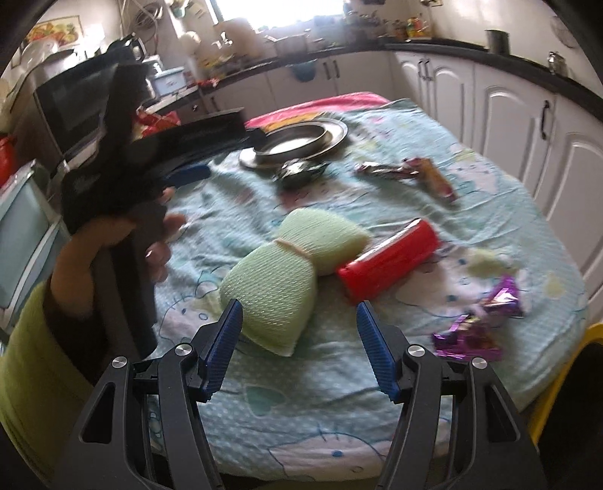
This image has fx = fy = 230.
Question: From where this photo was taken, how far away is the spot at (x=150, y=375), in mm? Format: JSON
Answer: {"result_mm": 65}

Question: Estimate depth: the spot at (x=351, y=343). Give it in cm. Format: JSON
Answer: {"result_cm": 15.3}

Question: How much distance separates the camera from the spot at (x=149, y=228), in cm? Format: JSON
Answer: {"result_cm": 13.8}

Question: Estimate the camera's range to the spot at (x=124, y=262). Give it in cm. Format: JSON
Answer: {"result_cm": 12.1}

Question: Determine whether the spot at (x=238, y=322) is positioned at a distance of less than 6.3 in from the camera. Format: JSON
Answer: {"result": true}

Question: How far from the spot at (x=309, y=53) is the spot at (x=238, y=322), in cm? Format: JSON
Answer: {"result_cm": 161.4}

